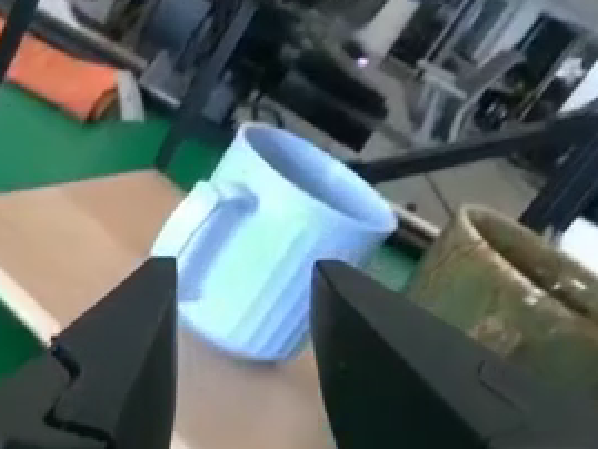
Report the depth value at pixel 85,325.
roughly 7.9 centimeters
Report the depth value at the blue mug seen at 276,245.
roughly 31.7 centimeters
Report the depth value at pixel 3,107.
roughly 53.9 centimeters
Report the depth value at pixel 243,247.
roughly 32.1 centimeters
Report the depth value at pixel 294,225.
roughly 31.2 centimeters
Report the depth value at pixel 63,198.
roughly 37.2 centimeters
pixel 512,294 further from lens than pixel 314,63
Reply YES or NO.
NO
